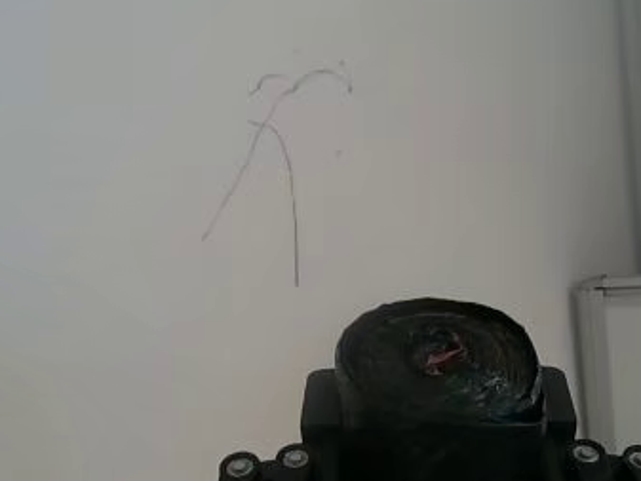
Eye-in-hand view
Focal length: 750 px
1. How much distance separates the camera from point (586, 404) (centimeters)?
94.3 centimeters from the camera.
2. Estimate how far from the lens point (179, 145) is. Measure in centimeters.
It's 43.5 centimeters away.
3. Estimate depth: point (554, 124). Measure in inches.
It's roughly 34.7 inches from the lens.
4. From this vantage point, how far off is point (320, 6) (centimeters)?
Somewhere near 53.7 centimeters.
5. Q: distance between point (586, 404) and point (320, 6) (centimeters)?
roughly 65.5 centimeters
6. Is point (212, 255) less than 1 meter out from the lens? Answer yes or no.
Yes.
